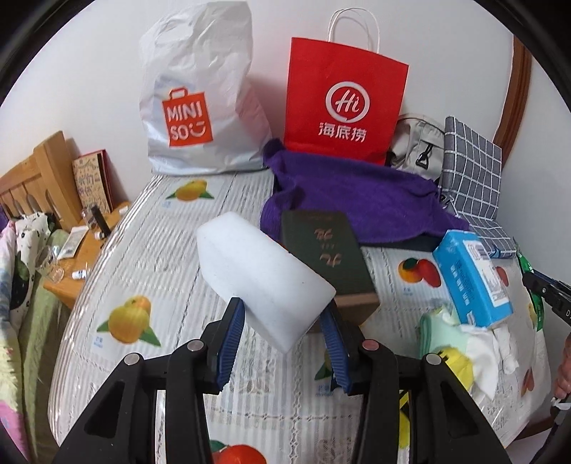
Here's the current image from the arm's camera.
Operator: how far is it the spot at pixel (320, 107) to the red paper bag at (343, 104)
Use inches.
Robot: about 1.7 inches
Operator: In the actual world, the spot at pixel (297, 74) is how far from the spot at pixel (213, 379) in inches?
Robot: about 16.8 inches
Operator: Give a pixel on a white Miniso bag, and its distance along the optical axis in inches.
Robot: (200, 93), 9.7 inches
Operator: Locate a pale green cloth and estimate the distance from the camera (inches).
Robot: (439, 332), 7.1 inches
Operator: Find a dark green book and give the pixel.
Robot: (328, 257)
